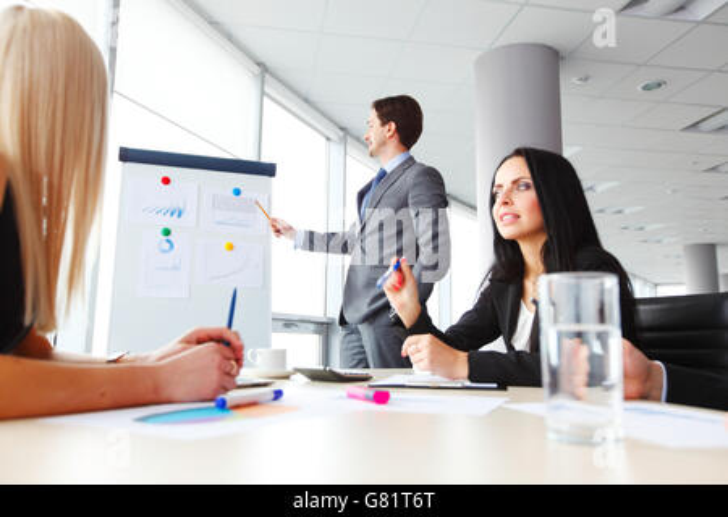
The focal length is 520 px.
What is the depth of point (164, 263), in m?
2.092
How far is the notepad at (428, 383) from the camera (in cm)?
105.9
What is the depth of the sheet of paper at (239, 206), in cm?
226.6
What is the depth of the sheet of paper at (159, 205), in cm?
212.1
